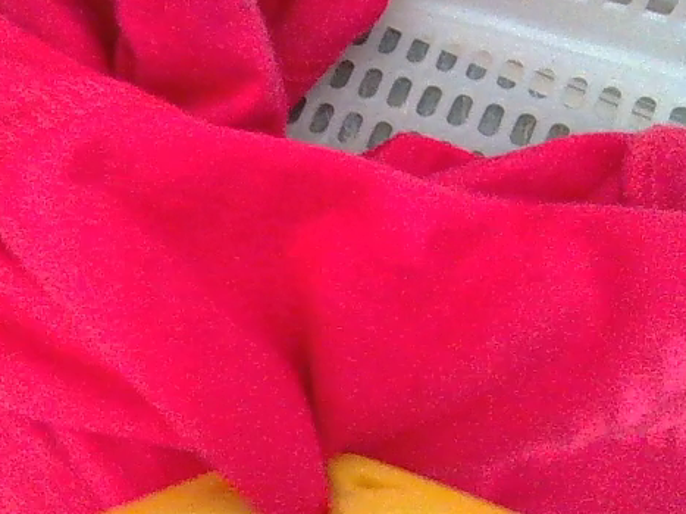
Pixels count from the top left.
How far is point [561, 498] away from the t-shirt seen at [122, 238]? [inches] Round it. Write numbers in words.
four inches
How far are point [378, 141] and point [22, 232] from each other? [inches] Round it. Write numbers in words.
four inches
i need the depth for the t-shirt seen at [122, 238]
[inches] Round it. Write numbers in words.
three inches
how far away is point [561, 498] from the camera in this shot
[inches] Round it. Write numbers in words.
four inches
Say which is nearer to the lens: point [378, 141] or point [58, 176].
point [58, 176]
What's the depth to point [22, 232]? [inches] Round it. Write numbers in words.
three inches
